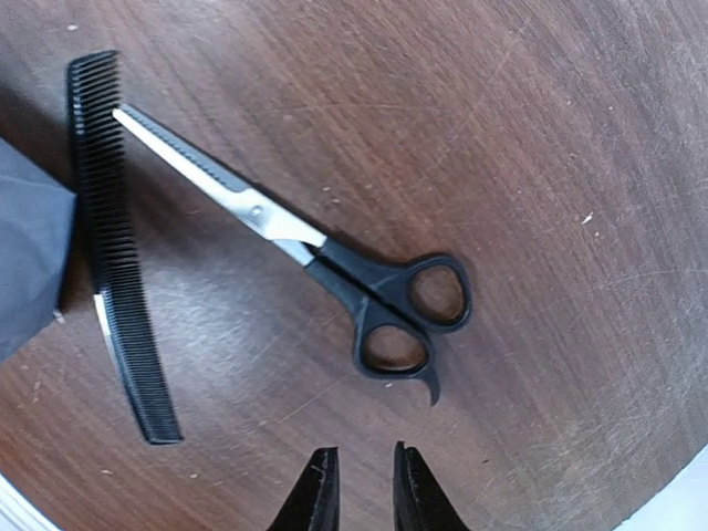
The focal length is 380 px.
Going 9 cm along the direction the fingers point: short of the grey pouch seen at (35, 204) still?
no
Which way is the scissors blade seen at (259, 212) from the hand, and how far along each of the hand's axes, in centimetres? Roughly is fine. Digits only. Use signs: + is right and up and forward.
[-4, +5, +6]
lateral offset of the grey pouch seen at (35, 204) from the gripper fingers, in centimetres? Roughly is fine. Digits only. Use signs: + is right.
-12
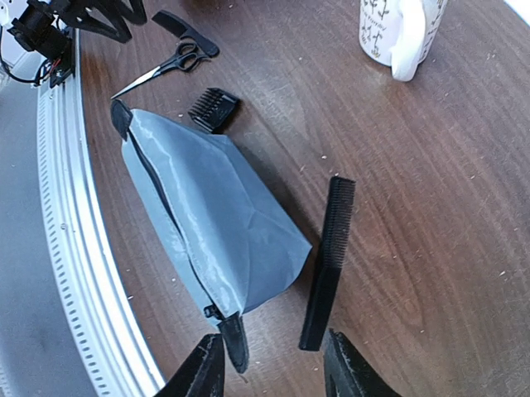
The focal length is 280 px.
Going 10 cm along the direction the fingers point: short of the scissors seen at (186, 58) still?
yes
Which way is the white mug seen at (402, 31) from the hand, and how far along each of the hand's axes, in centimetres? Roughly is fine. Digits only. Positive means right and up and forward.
[+11, +14, +17]
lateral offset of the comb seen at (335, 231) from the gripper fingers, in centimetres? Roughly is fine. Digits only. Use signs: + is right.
+6
